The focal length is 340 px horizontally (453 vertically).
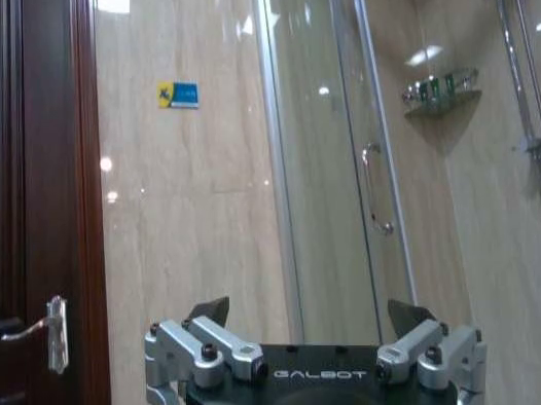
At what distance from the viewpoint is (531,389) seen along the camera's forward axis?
119.2cm

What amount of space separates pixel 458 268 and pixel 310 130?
0.84 meters

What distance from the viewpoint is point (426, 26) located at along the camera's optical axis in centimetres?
158.9

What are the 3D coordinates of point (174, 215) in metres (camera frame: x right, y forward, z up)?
(-0.282, 1.012, -0.027)

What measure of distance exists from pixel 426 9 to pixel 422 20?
0.04m

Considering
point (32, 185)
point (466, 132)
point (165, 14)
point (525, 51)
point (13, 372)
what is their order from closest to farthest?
point (13, 372), point (32, 185), point (165, 14), point (525, 51), point (466, 132)

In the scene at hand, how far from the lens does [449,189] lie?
1483mm

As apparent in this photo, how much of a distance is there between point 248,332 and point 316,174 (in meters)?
0.45

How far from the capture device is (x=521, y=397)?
4.000 feet

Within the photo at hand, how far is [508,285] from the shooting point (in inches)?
49.74

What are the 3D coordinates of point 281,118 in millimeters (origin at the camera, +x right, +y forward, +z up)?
(40, 1179, 223)

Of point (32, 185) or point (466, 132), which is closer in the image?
point (32, 185)

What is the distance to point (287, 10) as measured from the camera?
126.0 cm

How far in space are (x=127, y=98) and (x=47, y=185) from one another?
28.7 centimetres

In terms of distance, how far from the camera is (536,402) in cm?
117.8

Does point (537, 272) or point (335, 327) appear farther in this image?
point (537, 272)

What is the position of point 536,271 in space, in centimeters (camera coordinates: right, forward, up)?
(99.0, 117.8, -19.4)

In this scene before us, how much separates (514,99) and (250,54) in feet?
3.37

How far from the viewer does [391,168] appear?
29.02 inches

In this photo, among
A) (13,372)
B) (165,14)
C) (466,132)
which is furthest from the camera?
(466,132)

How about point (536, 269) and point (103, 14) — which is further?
point (536, 269)

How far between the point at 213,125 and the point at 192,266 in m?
0.35

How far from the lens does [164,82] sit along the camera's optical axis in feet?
3.51
